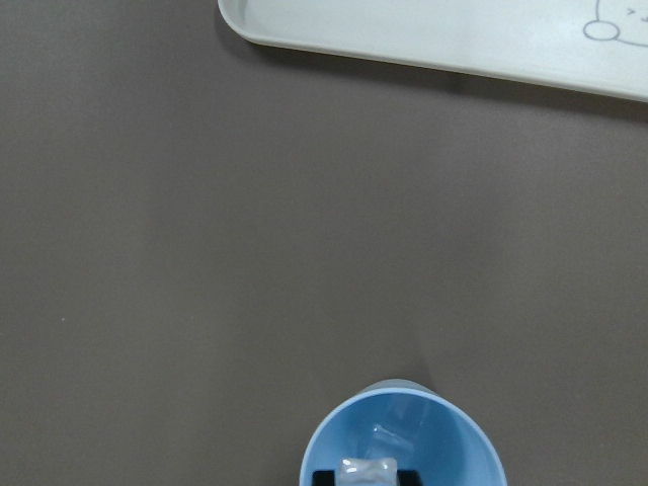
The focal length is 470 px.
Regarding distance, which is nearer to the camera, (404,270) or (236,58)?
(404,270)

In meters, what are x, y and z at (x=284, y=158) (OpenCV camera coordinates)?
(-0.025, -0.050, 0.281)

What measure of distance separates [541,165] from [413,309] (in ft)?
0.35

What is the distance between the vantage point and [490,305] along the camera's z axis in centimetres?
25.6

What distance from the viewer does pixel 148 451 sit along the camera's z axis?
0.891ft

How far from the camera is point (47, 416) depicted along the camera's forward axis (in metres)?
0.28

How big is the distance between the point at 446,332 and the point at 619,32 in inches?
7.64

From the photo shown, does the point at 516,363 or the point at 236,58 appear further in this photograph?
the point at 236,58

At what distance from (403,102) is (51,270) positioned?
241 millimetres

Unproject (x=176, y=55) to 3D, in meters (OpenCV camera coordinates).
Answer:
(-0.095, -0.119, 0.299)

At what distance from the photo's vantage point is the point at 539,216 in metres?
0.26

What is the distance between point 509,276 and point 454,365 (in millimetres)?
57

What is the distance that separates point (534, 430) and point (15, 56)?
397 mm

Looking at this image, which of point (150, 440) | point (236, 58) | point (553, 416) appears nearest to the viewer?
point (553, 416)

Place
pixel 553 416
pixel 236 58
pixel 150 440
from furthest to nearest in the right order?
1. pixel 236 58
2. pixel 150 440
3. pixel 553 416

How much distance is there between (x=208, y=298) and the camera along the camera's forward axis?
0.911ft

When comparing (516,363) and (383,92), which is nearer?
(516,363)

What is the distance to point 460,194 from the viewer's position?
0.869 ft

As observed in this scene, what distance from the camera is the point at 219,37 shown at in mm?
297

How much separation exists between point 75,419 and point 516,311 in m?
0.26

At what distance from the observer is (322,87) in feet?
0.93

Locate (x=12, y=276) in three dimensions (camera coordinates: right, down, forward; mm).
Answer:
(-199, 23, 297)

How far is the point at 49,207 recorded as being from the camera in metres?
0.30
